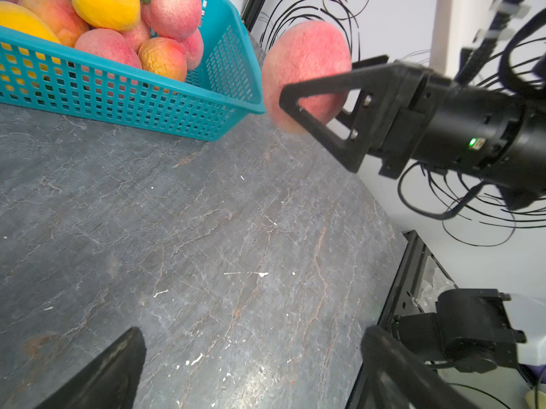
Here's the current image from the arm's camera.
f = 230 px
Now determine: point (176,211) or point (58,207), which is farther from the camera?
Point (176,211)
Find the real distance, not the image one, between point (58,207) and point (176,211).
Roughly 4.6 inches
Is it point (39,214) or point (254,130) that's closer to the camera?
Point (39,214)
